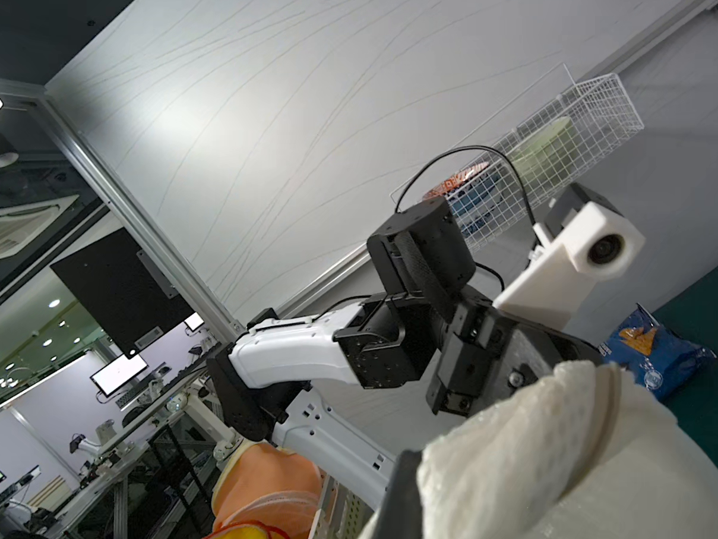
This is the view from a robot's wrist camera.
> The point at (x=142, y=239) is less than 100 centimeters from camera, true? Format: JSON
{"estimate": true}
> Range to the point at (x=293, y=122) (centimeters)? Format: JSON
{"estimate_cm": 71.8}
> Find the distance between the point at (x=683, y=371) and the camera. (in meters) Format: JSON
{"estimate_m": 0.509}
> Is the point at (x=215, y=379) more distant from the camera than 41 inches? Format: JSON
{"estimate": false}
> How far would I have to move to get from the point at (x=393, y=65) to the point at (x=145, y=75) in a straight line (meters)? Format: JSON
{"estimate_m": 0.423}
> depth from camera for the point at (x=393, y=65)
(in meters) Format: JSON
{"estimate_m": 0.668}
